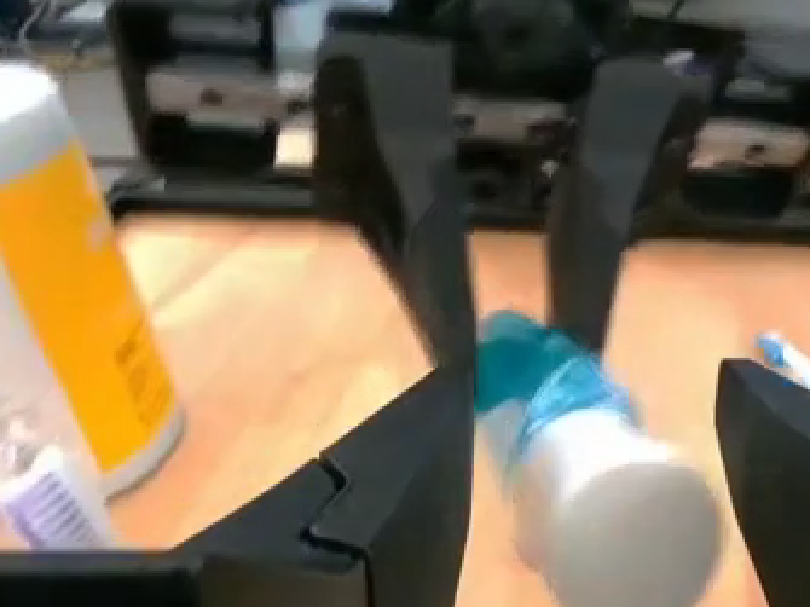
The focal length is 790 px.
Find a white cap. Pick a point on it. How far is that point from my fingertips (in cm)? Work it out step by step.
Where the fingertips would meet: pixel (591, 386), depth ≈ 11.0 cm
White cap: pixel (617, 506), depth ≈ 9.0 cm
Ahead = object depth − fingertip depth = 9.0 − 11.0 = -2.0 cm
Right of the fingertips ≈ 0.1 cm
Down from the fingertips ≈ 1.1 cm
Total distance = √(ahead² + right² + down²) = √((-2.0)² + 0.1² + 1.1²) = 2.3 cm
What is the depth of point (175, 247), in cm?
64.8
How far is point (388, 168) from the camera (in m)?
0.162
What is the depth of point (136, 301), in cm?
41.8
